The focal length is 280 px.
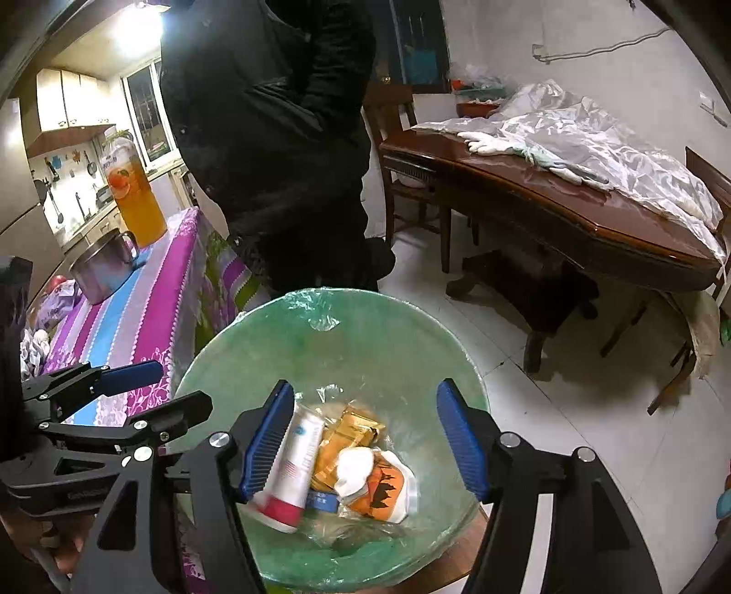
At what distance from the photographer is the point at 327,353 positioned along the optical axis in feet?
0.93

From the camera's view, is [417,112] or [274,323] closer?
[274,323]

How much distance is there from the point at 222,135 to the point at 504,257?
1097mm

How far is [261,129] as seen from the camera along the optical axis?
13.69 inches

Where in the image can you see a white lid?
[361,471]

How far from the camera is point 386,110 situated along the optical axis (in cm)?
119.2

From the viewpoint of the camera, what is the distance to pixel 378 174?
1.48m

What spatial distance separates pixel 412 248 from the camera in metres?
1.61

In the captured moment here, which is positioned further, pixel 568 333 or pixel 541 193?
pixel 568 333

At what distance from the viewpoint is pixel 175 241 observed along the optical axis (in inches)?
17.72

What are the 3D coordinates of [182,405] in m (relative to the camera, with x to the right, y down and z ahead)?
(-0.096, 0.049, 0.119)

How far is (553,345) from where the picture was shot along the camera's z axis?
3.142 feet

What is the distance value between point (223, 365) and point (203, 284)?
0.891 ft

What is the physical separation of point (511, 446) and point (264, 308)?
0.23 m

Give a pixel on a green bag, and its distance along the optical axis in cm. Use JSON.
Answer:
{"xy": [366, 329], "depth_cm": 26.4}

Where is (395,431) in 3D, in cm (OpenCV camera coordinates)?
(3.2, 12.4, 27.5)

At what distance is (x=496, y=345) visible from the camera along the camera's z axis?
1032 mm

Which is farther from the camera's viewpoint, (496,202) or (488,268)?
(488,268)

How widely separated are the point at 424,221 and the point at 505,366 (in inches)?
42.78
